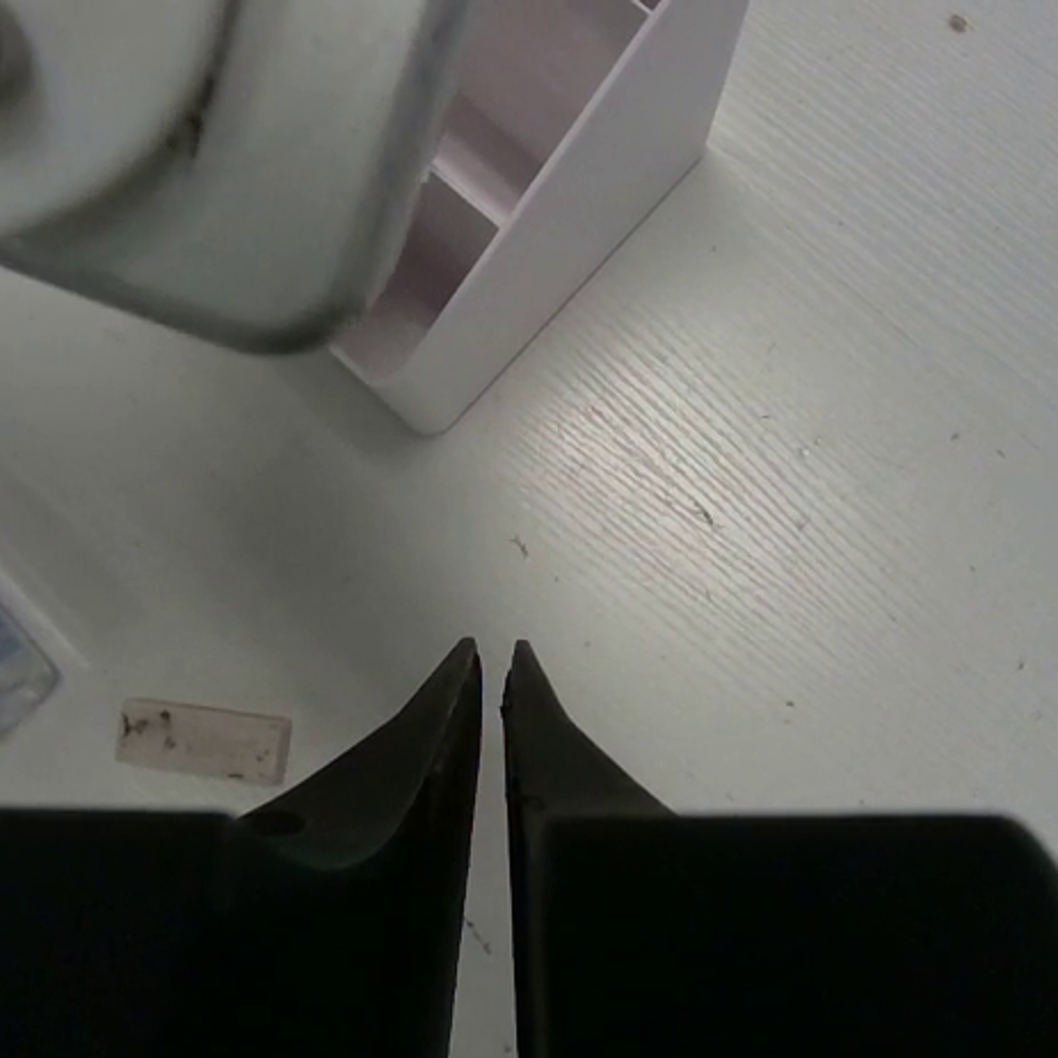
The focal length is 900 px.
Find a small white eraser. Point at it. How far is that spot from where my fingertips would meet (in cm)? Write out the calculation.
Where the fingertips would meet: at (493, 661), depth ≈ 14.9 cm
Small white eraser: at (172, 736), depth ≈ 29.9 cm
Forward = object depth - fingertip depth = 29.9 - 14.9 = 15.0 cm
Right of the fingertips ≈ -11.4 cm
Down from the fingertips ≈ 4.2 cm
Distance = √(forward² + right² + down²) = √(15.0² + (-11.4)² + 4.2²) = 19.3 cm
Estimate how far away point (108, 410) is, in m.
0.310
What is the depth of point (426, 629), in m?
0.297
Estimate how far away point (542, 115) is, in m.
0.293
